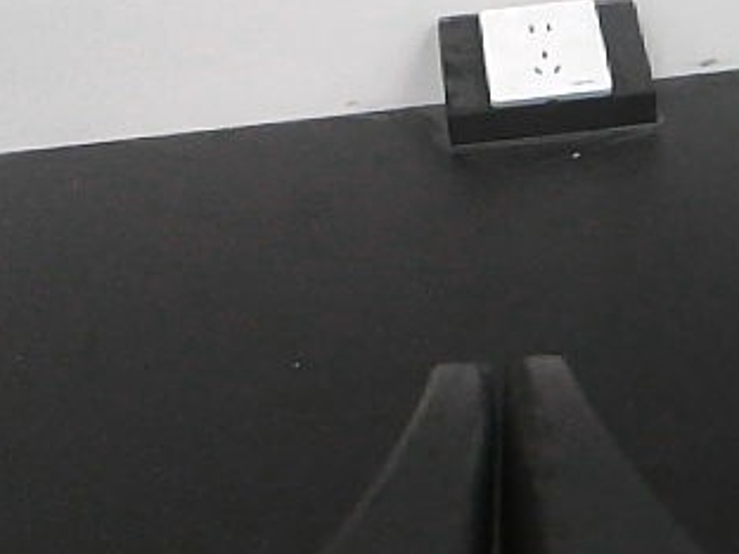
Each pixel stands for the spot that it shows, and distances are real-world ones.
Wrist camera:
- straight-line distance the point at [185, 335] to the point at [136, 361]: 29 mm
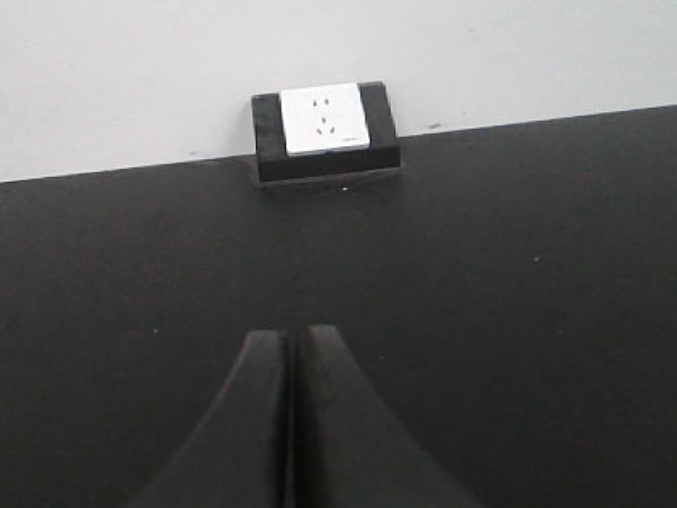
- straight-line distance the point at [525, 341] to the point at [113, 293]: 310 mm
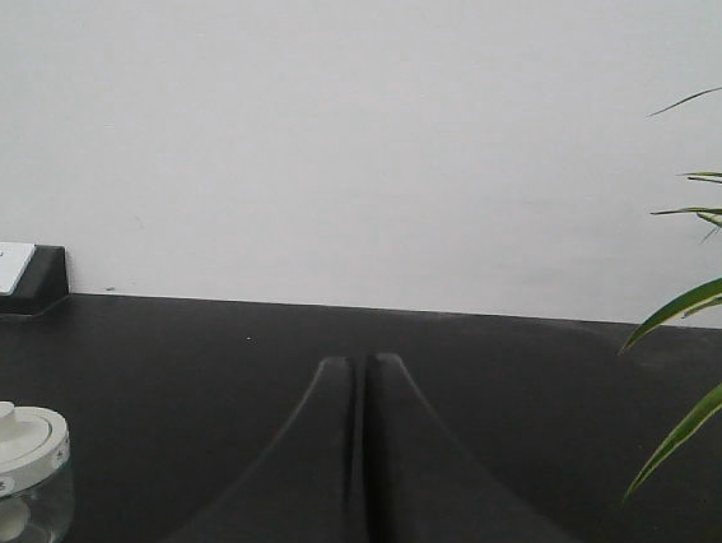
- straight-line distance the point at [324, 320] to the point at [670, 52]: 554 mm
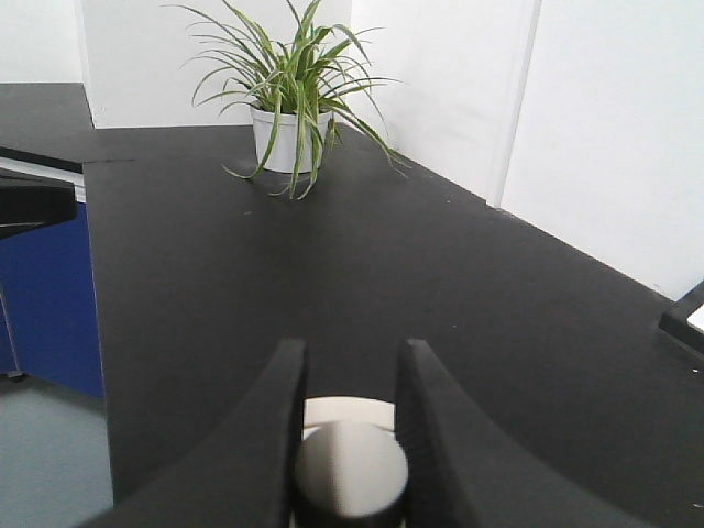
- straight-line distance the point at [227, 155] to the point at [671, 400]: 993 mm
